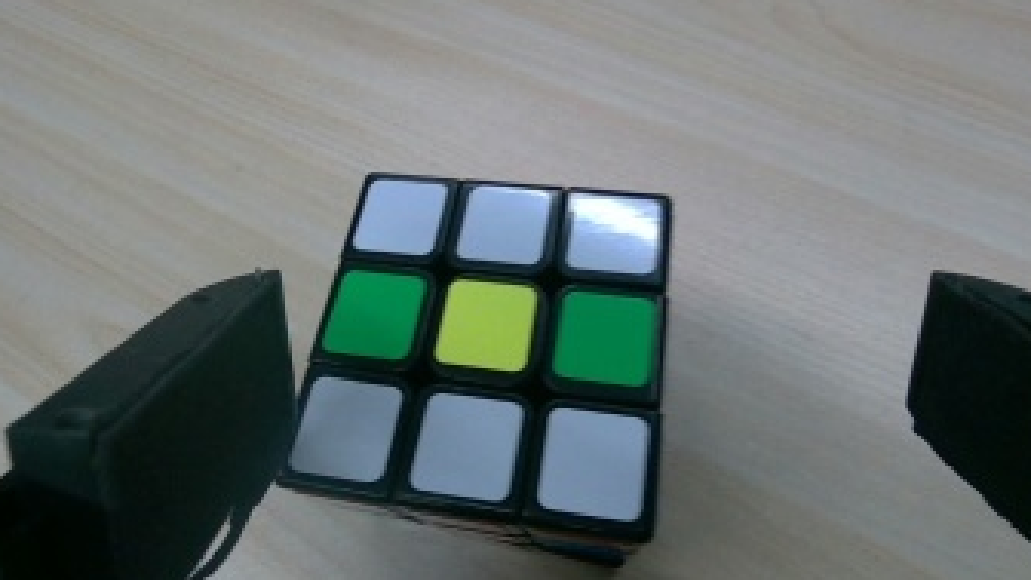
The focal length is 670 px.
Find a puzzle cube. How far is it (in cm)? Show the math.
Location: (486, 348)
Edge pixels: (315, 352), (661, 381)
Apparent size = √((661 − 315)² + (381 − 352)²) = 347 px
Physical size ≈ 5.6 cm
Distance from the camera = focal length × physical size ÷ apparent size = 670 × 5.6 ÷ 347 = 10.8 cm
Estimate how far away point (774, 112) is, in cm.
19.1
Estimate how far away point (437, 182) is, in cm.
12.2
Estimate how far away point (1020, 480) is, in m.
0.07
